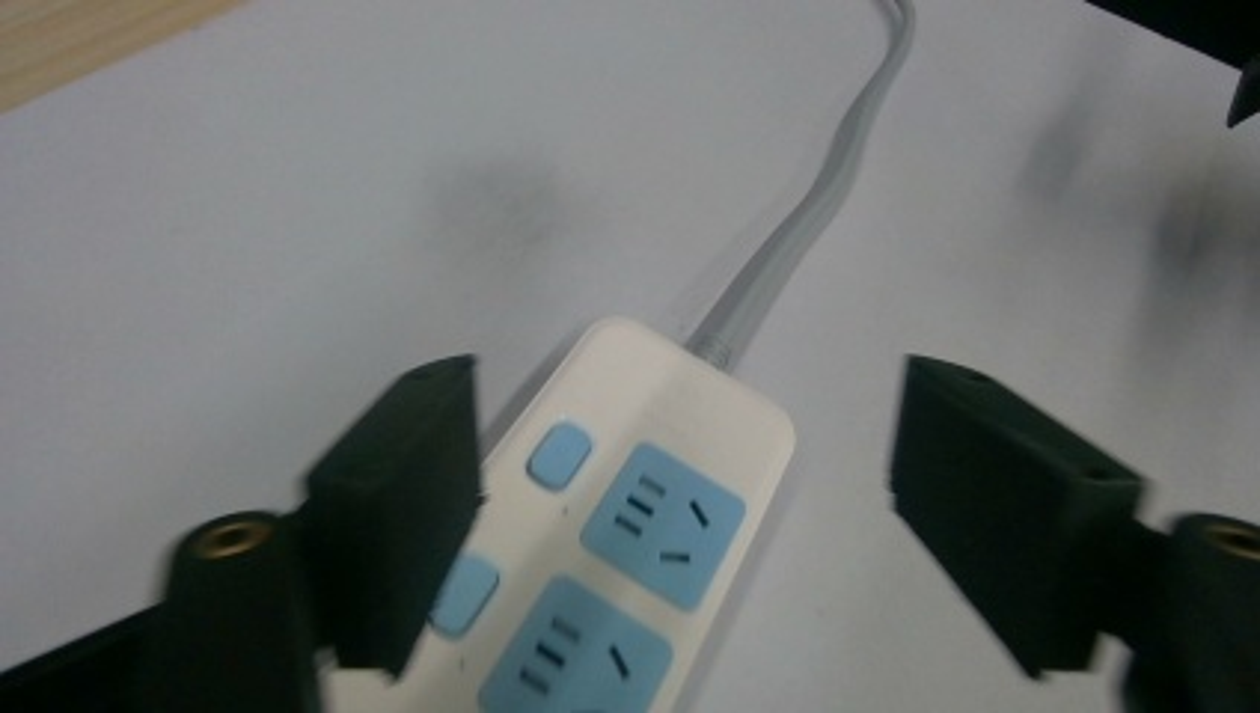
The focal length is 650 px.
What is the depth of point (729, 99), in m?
0.31
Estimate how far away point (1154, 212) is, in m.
0.32
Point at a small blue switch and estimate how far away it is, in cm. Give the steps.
Position in the image: (557, 458)
Opposite edges: (541, 483), (577, 429)
Span in the image = √((577 - 541)² + (483 - 429)²) = 65 px
Physical span ≈ 1.8 cm
Depth = focal length × physical span / span in the image = 650 × 1.8 / 65 = 18.0 cm
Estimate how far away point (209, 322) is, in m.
0.21
